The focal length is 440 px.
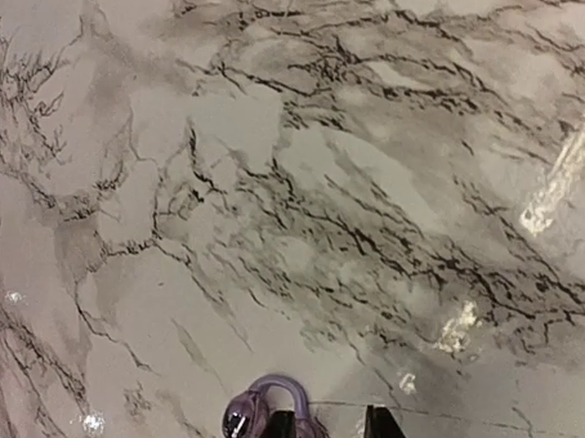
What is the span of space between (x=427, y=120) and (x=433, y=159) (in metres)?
0.012

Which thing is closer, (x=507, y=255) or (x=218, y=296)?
(x=507, y=255)

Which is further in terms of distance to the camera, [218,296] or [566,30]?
[218,296]

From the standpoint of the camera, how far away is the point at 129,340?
170 mm

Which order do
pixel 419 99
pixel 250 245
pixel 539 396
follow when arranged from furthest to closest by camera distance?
1. pixel 250 245
2. pixel 419 99
3. pixel 539 396

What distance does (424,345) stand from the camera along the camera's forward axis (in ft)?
0.387

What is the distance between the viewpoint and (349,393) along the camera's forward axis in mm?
127

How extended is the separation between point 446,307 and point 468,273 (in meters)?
0.011

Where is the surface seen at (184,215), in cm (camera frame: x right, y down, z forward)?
(-4.0, -0.1, 16.2)

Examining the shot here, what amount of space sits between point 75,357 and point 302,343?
121 millimetres

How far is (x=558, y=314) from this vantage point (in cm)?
10.2

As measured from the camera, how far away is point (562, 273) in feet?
0.337

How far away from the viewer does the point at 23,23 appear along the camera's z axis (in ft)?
0.854

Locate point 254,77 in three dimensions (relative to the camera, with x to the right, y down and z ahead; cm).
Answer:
(-1.4, -5.1, 15.5)

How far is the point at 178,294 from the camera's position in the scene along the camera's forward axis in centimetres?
16.0

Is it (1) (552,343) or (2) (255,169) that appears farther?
(2) (255,169)

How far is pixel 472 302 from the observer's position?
0.113m

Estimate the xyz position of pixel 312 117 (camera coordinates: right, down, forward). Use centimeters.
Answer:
(0.6, -3.3, 14.2)

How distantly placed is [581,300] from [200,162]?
0.134 m

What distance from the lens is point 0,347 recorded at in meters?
0.226

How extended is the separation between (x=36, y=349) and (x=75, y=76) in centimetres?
14.6

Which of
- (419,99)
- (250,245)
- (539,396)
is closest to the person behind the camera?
(539,396)

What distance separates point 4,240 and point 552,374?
27.7 centimetres
